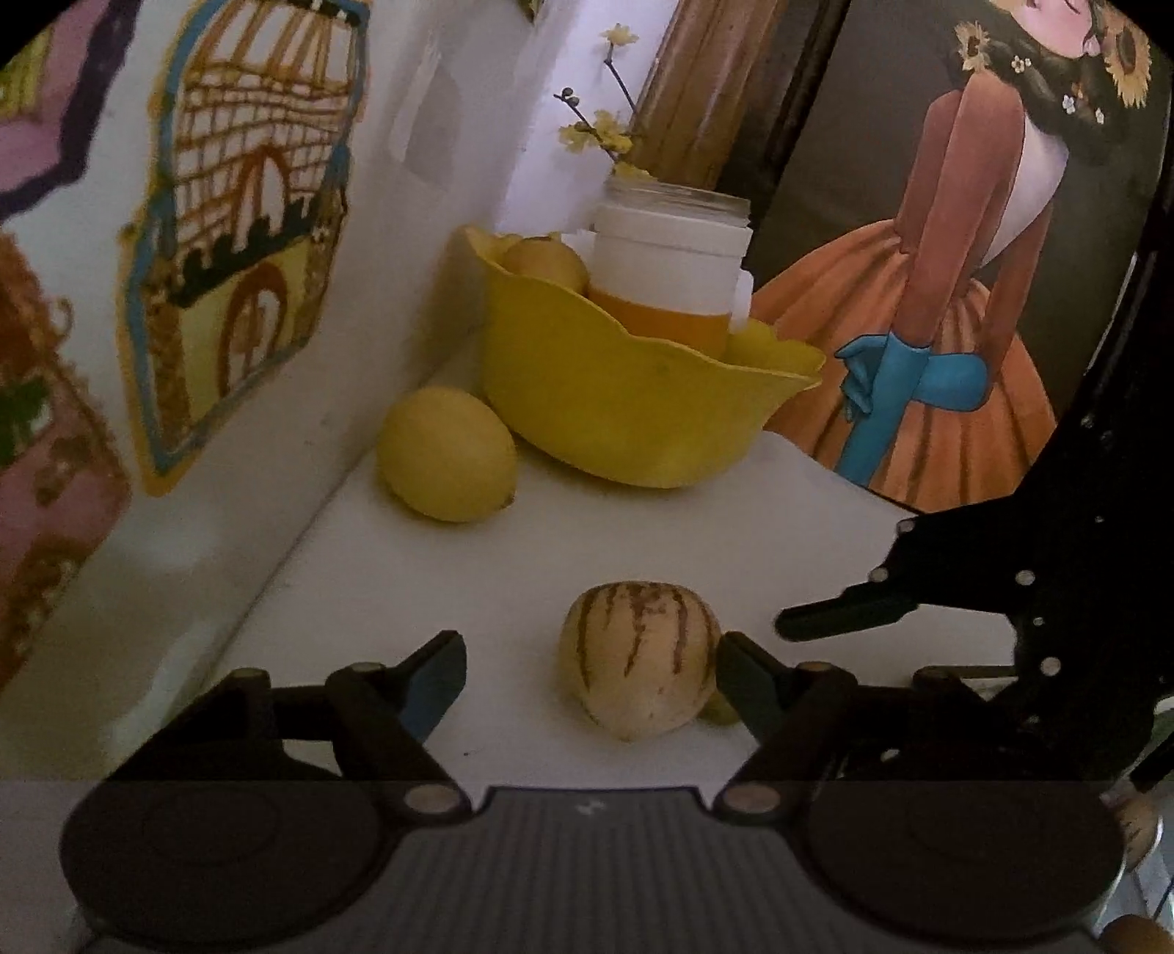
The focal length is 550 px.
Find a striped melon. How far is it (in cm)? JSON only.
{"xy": [637, 647], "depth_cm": 14.9}
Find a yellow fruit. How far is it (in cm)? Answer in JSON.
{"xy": [446, 455], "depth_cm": 20.1}
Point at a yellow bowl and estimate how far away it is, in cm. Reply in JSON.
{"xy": [642, 412], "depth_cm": 24.2}
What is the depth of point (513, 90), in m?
0.23
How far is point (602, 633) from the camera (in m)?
0.15
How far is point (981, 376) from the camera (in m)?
0.60
